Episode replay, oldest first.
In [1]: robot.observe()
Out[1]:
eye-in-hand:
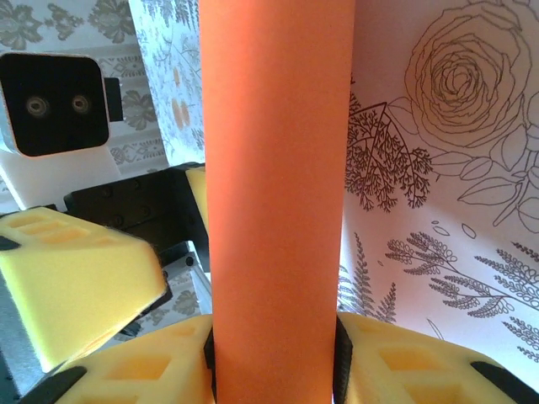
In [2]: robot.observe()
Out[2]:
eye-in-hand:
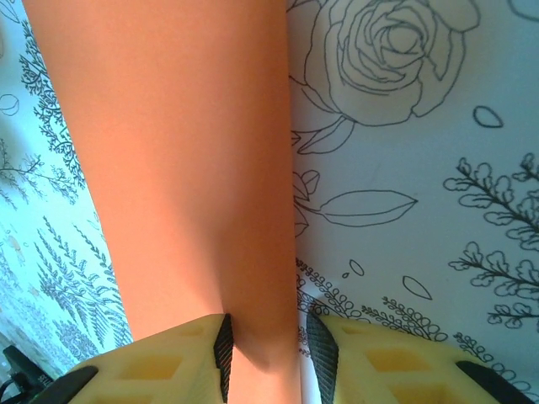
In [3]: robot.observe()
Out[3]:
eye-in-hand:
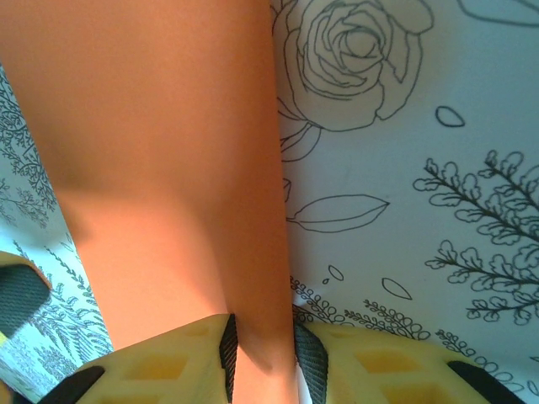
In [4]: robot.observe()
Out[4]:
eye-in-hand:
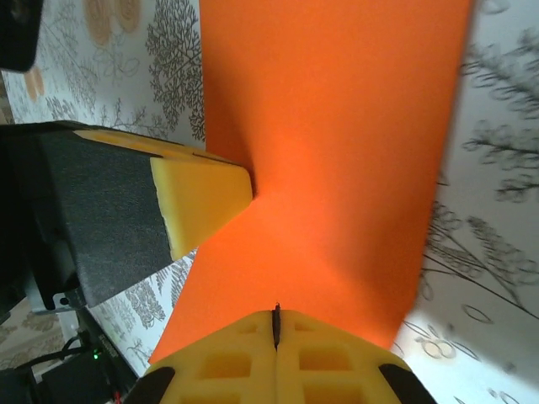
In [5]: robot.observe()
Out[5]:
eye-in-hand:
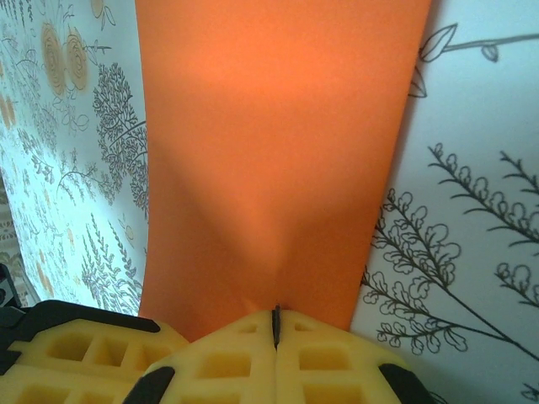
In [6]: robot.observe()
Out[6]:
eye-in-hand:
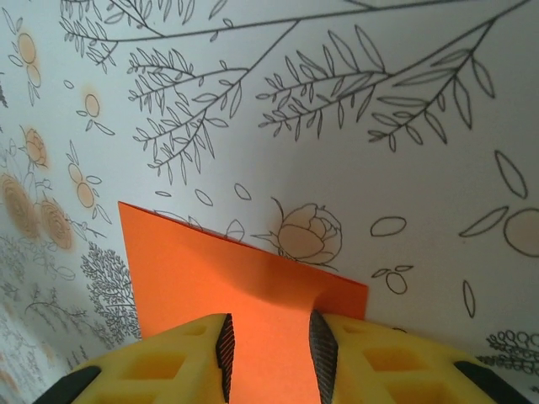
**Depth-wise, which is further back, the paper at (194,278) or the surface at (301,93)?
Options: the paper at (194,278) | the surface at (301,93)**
the paper at (194,278)

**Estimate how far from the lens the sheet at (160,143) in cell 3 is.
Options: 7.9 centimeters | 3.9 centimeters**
7.9 centimeters

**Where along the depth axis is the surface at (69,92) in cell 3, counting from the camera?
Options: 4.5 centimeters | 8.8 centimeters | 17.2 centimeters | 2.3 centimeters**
8.8 centimeters

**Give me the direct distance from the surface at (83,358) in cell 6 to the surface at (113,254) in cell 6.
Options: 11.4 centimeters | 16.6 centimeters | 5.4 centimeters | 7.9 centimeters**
11.4 centimeters

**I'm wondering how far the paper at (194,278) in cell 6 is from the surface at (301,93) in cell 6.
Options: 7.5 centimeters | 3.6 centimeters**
7.5 centimeters

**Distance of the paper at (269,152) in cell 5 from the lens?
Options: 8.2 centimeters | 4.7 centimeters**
8.2 centimeters

